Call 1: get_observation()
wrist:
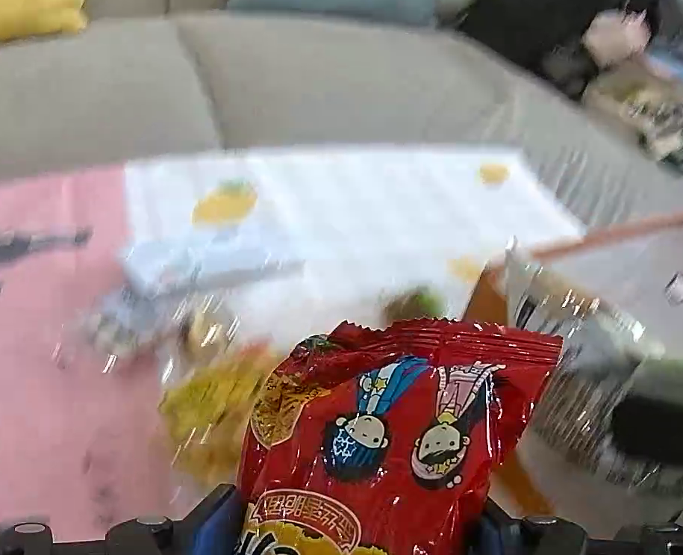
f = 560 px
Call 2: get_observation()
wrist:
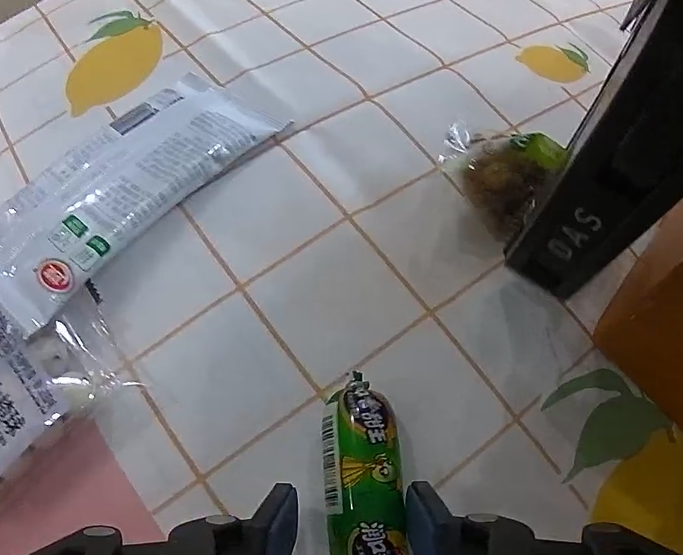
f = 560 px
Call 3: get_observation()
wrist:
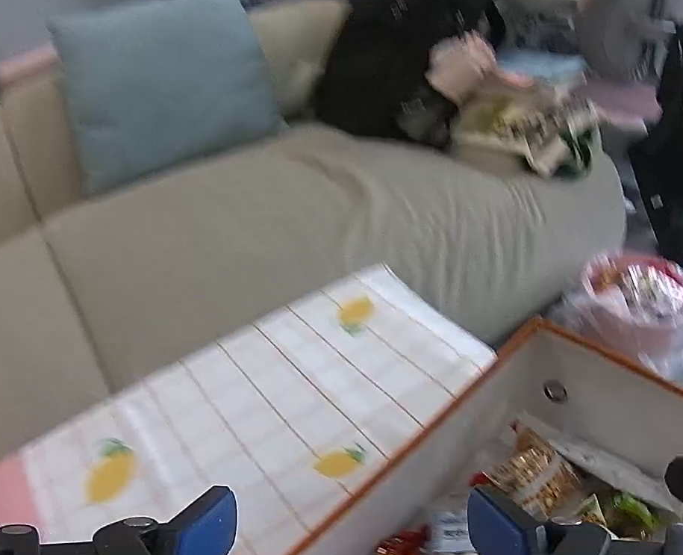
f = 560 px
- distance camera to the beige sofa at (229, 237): 82 cm
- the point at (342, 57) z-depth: 111 cm
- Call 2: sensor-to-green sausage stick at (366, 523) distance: 14 cm
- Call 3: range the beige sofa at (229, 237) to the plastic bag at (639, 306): 69 cm
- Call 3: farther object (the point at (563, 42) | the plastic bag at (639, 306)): the point at (563, 42)
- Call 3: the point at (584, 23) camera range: 105 cm
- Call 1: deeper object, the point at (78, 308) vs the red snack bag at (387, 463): the point at (78, 308)
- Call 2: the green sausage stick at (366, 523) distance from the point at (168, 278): 11 cm
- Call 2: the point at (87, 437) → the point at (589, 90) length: 28 cm
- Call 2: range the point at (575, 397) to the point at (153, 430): 15 cm
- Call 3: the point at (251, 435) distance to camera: 52 cm
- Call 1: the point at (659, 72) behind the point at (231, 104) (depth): 26 cm
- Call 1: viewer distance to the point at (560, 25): 100 cm
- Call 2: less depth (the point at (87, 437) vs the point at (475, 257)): the point at (87, 437)
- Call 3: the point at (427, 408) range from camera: 52 cm
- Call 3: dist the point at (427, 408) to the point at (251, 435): 17 cm
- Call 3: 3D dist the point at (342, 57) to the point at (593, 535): 114 cm
